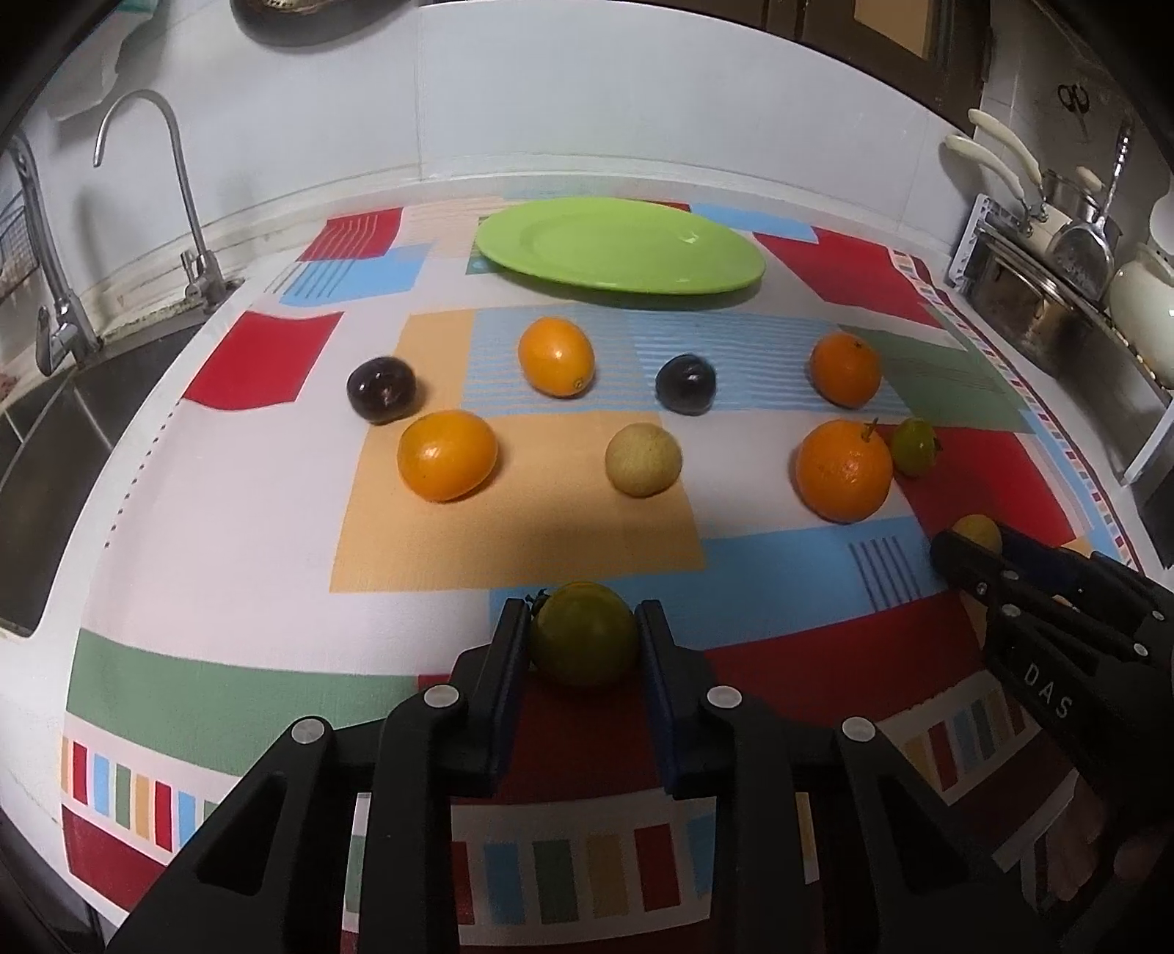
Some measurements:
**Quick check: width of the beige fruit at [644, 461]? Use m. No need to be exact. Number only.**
0.03

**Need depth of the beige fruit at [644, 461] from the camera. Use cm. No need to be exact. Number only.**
15

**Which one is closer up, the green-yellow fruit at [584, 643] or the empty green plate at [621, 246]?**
green-yellow fruit

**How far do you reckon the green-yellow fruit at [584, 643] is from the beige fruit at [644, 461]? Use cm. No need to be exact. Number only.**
7

